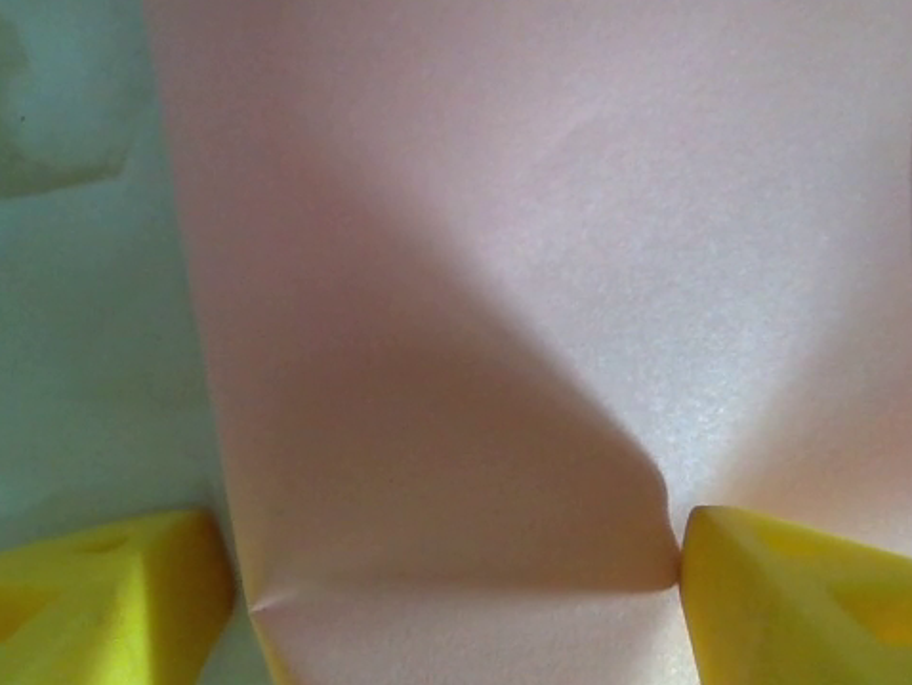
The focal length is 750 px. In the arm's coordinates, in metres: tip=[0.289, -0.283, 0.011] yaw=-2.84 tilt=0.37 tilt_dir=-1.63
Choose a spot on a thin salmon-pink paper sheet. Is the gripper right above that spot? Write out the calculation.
Thin salmon-pink paper sheet: at (559, 193)
Going straight down, the gripper lands at: (442, 541)
Error right in the image: about 0.014 m
Error up in the image: about 0.044 m
Image right, in the arm's axes = (cos(yaw), sin(yaw)) = (cos(-2.84), sin(-2.84)) = (-0.955, -0.297)
Image up, in the arm's axes = (-sin(yaw), cos(yaw)) = (0.297, -0.955)
Move = error right * image right + error up * image up = 0.014 * (-0.955, -0.297) + 0.044 * (0.297, -0.955) = (0.000, -0.046) m
Goal = tip + move = (0.289, -0.283) + (0.000, -0.046) = (0.289, -0.329) m
Length of the move = sqrt(0.000^2 + (-0.046)^2) = 0.046 m
Lined up (within 0.02 m)? 0.046 >= 0.02, so no
